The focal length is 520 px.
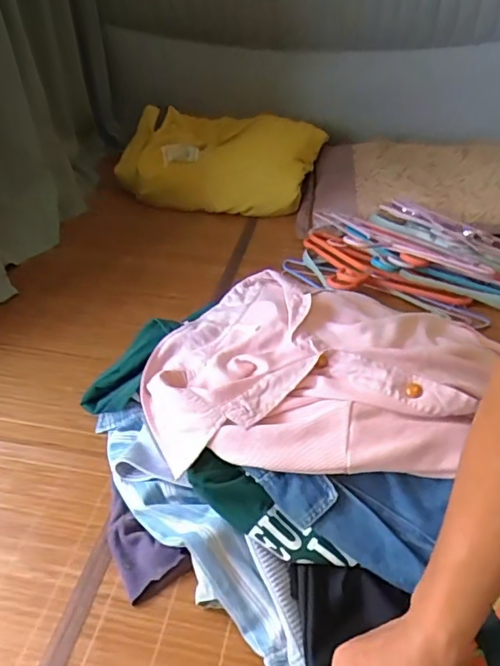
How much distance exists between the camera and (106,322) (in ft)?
3.328

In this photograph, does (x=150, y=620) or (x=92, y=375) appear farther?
(x=92, y=375)

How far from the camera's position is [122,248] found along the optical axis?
1.209 metres

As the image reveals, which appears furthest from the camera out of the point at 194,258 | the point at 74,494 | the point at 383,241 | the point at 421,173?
the point at 421,173

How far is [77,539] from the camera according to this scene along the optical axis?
2.141ft

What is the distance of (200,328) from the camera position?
701 millimetres

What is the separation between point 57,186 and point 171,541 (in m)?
0.984

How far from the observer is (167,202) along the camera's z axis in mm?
1324

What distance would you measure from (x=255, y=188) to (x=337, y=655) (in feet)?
3.515

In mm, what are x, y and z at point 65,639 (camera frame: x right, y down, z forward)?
(-198, 328, 556)

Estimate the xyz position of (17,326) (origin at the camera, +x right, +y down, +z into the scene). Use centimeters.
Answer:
(-44.0, -1.2, 98.5)

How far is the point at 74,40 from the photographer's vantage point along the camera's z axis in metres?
1.280

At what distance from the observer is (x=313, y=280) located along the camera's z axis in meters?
1.140

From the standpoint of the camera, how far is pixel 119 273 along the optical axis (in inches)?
44.61

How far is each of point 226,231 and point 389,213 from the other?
1.316 feet

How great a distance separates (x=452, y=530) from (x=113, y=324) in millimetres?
762

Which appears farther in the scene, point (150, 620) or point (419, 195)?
point (419, 195)

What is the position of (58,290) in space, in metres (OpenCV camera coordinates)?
(-0.398, -0.089, 1.079)

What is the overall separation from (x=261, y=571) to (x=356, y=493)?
0.448 ft

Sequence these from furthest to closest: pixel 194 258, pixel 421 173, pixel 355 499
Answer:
pixel 421 173
pixel 194 258
pixel 355 499

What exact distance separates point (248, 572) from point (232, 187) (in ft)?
3.157

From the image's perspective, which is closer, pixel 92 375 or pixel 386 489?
pixel 386 489

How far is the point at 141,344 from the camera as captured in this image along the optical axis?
744mm
